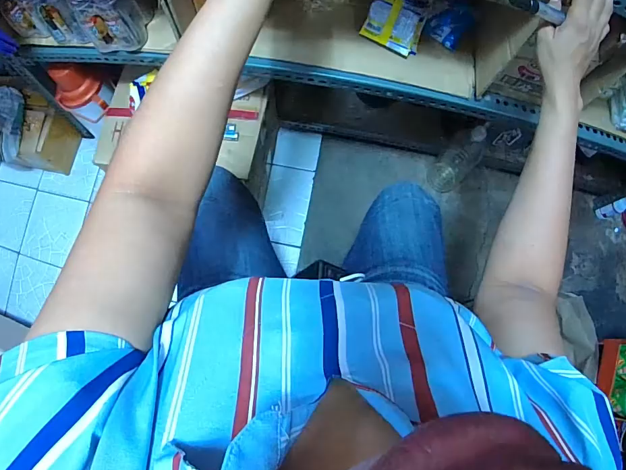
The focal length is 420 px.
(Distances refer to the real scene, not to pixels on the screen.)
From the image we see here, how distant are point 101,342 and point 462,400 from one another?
0.219m

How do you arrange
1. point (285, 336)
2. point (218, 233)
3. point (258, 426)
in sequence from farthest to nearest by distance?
point (218, 233), point (285, 336), point (258, 426)

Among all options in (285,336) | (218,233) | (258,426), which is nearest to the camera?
(258,426)

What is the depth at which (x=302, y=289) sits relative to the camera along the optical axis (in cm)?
30.1

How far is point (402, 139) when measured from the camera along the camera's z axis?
1.082m

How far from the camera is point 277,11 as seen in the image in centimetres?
63.7

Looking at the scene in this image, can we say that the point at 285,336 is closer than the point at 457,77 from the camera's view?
Yes

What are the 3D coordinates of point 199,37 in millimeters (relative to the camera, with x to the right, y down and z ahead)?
(-88, -157, 295)

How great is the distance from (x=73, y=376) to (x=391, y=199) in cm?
62.1

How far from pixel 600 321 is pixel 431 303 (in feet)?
3.534

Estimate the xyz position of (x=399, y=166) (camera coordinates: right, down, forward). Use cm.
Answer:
(23.5, -17.9, 109.2)

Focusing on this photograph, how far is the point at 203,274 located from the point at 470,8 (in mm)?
612

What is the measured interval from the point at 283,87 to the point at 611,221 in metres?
1.097

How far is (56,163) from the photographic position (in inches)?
38.12

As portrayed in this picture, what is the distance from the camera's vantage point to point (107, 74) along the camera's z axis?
2.520 ft

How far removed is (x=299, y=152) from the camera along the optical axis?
1069 mm

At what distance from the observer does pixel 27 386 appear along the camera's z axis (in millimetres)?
166

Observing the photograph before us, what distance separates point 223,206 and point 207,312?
1.302 feet

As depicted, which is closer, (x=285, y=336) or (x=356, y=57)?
(x=285, y=336)

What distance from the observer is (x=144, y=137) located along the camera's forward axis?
0.300 m

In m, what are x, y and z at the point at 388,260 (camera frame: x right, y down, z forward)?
(0.115, 0.040, 0.627)

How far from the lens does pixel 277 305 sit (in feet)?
0.923
